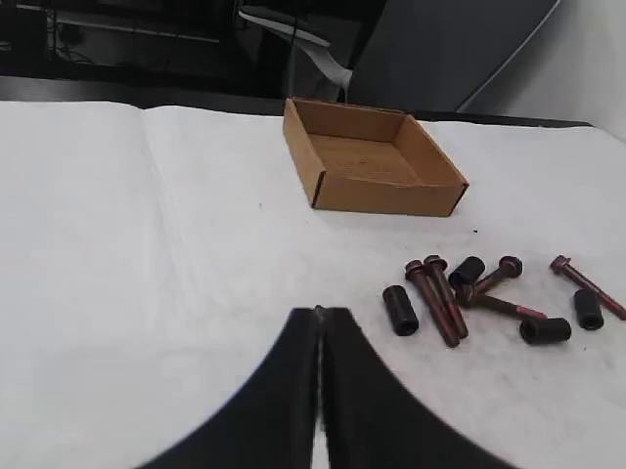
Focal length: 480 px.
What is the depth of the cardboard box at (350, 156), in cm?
48.6
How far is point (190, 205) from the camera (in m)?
0.384
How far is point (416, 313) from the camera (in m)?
0.347
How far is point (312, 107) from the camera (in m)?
0.536
